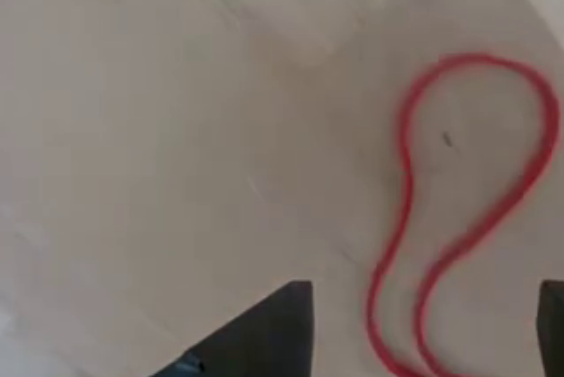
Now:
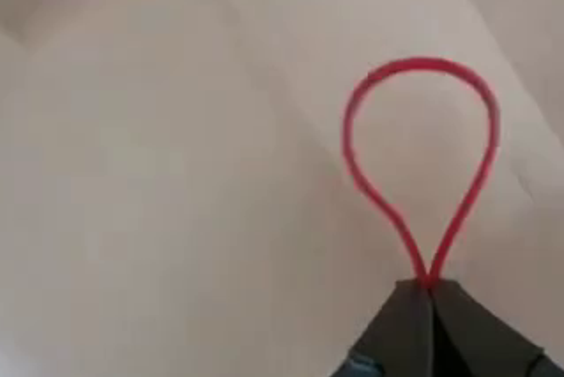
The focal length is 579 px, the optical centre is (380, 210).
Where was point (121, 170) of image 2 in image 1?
out of view
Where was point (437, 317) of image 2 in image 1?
on the gripper
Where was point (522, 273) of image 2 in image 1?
[440, 52]
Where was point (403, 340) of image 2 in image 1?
on the gripper
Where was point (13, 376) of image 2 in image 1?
out of view
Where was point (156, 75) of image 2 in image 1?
out of view
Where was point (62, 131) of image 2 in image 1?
out of view
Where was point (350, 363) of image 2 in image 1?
on the gripper
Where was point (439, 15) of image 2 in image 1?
out of view
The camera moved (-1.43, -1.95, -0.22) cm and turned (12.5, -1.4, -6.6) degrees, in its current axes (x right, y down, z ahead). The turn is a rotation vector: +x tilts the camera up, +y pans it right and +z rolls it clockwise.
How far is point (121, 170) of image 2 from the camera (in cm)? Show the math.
In image 1: out of view, so can't triangulate
Estimated depth: about 13.7 cm
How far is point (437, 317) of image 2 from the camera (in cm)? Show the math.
In image 1: it moves with the camera, so can't triangulate
Estimated depth: about 8.6 cm
